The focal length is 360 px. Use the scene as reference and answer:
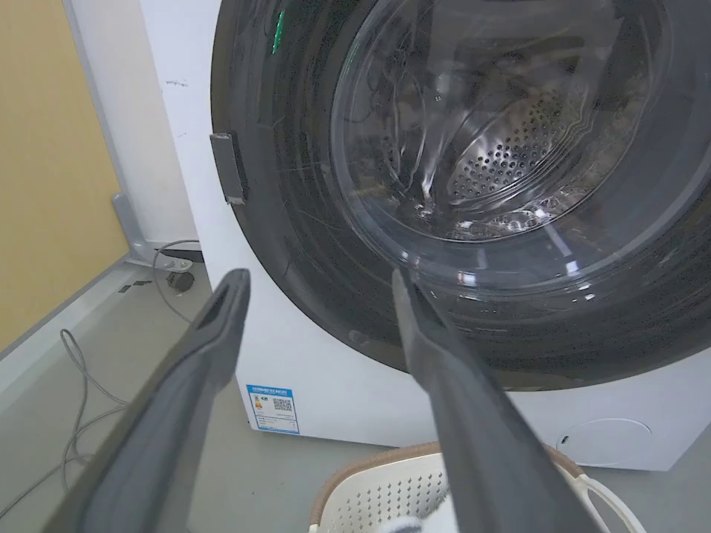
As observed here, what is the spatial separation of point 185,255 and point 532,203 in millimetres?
955

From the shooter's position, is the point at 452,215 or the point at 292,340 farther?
the point at 292,340

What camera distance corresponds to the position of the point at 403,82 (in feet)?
1.030

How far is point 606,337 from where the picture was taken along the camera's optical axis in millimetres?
350

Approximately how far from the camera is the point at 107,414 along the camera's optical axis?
2.072 ft

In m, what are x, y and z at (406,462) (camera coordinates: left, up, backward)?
(-0.056, -0.222, -0.415)

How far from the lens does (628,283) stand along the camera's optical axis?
0.337m

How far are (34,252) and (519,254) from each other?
3.016ft

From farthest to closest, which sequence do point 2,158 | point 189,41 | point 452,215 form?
point 2,158, point 452,215, point 189,41

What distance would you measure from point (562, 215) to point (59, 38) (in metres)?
1.019

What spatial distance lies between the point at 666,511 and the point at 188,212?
43.99 inches

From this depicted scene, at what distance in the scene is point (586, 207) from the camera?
14.06 inches

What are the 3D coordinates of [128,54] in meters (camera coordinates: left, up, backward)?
(0.522, 0.489, -0.762)

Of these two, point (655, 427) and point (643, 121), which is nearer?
point (643, 121)

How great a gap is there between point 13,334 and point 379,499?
0.792 metres

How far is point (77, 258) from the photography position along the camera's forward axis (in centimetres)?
81.4

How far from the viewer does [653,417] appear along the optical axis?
447 mm

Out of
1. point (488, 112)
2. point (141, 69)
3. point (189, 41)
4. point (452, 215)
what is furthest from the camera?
point (141, 69)

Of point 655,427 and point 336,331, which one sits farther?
point 655,427

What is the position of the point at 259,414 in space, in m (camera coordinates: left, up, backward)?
(0.147, -0.225, -0.541)

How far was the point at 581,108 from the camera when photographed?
12.62 inches

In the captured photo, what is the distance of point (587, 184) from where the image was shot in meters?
0.350

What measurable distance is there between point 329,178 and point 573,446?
47.5cm
